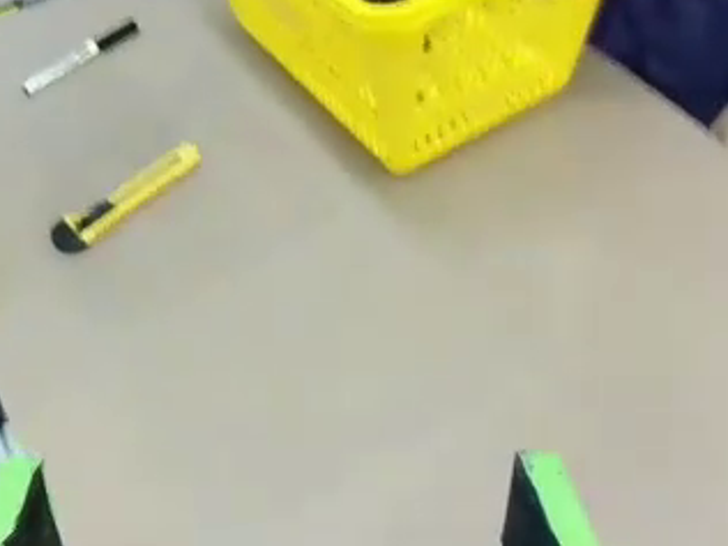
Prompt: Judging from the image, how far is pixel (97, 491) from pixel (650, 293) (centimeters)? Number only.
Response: 40.1

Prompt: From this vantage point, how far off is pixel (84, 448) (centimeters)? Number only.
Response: 56.2

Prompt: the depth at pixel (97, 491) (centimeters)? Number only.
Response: 54.1

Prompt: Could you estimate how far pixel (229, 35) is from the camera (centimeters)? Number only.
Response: 78.6

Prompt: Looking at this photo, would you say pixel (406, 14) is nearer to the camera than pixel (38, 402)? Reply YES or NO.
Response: YES

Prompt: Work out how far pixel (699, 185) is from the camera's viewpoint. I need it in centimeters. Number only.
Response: 60.3

